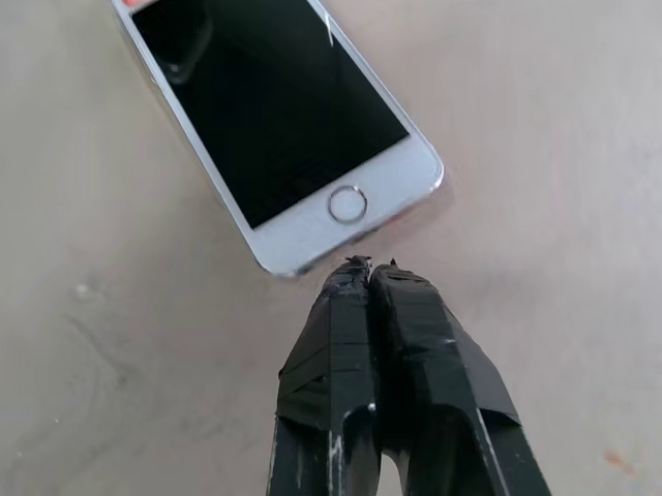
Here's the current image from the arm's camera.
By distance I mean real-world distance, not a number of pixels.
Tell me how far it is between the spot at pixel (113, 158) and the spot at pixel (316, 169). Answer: 72 millimetres.
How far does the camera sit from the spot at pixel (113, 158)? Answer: 139 millimetres.
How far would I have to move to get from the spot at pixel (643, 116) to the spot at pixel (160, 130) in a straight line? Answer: 156 millimetres.
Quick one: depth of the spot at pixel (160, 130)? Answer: 139 millimetres.
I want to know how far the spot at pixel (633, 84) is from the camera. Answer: 127 millimetres.
